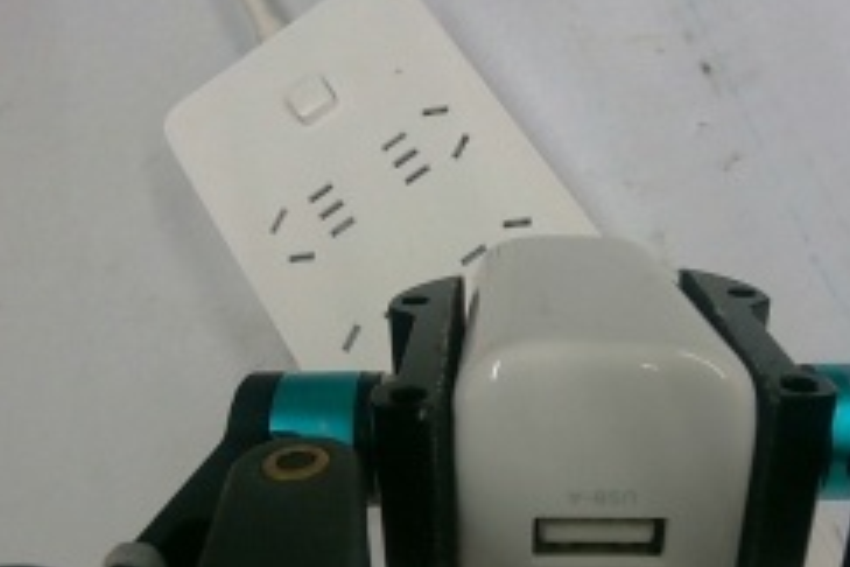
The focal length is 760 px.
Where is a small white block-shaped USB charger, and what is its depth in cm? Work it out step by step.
Pixel: (592, 502)
Endpoints: (459, 490), (742, 504)
Span in the image = √((742 - 459)² + (504 - 490)²) = 283 px
Actual span ≈ 3.2 cm
Depth = focal length × actual span / span in the image = 760 × 3.2 / 283 = 8.6 cm
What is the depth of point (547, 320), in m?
0.085
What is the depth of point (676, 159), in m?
0.230
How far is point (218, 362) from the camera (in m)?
0.241
